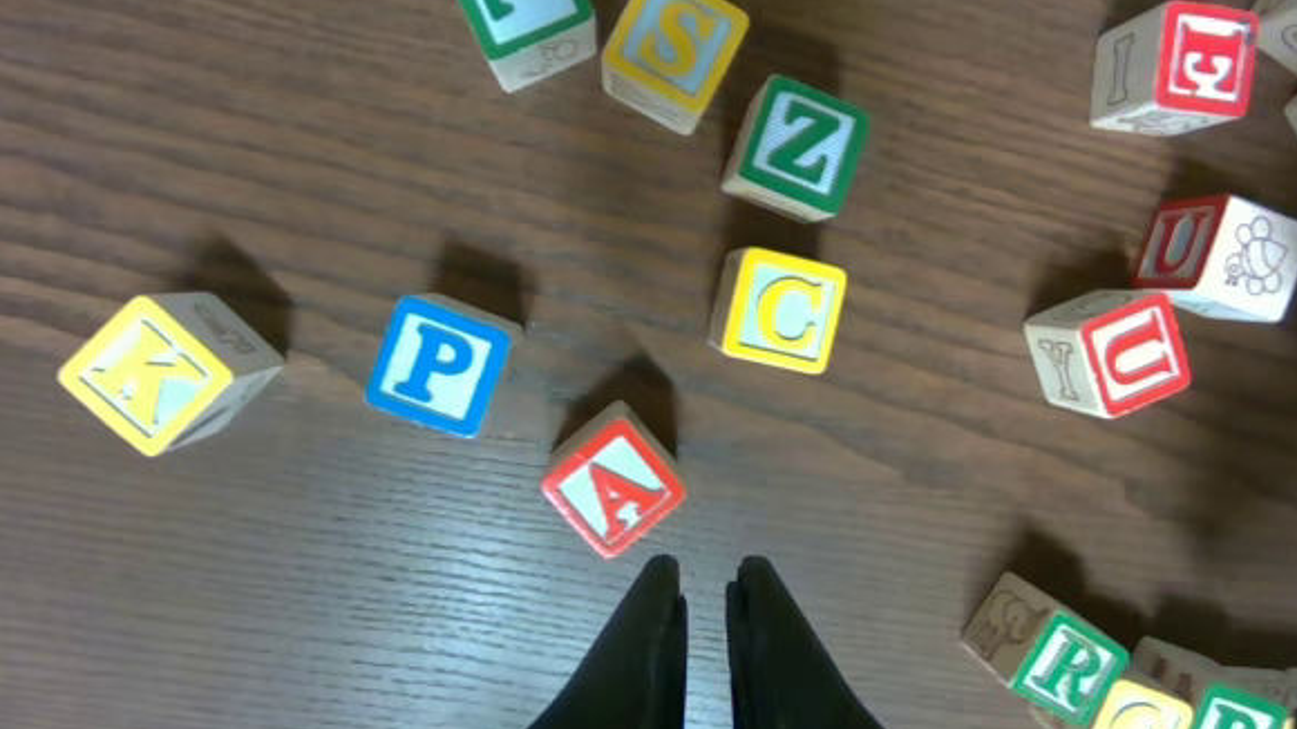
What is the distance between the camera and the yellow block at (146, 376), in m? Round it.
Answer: approx. 0.18 meters
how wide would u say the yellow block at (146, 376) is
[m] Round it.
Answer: approx. 0.03 meters
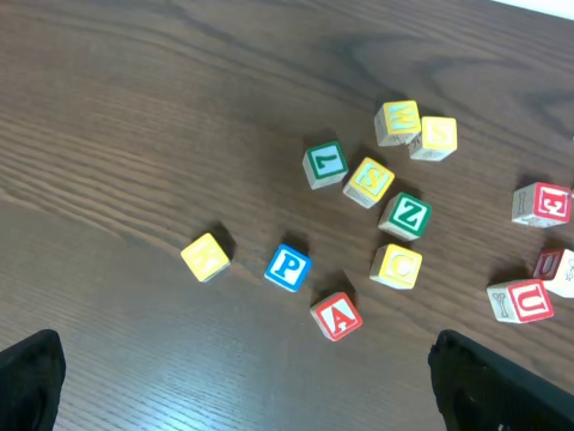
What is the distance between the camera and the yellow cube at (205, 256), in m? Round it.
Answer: approx. 0.33 meters
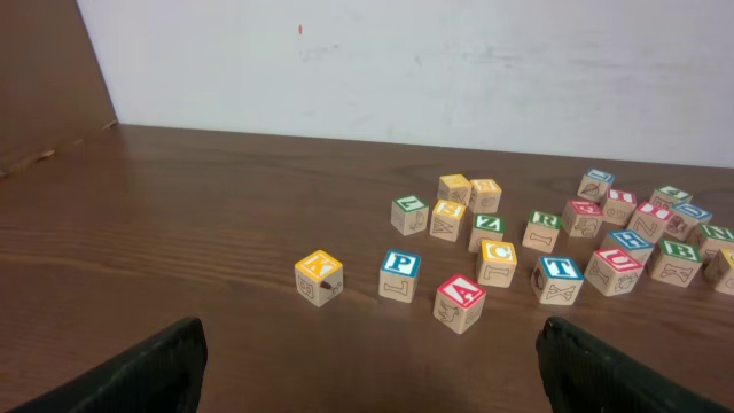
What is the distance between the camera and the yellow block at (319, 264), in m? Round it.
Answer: approx. 0.32 meters
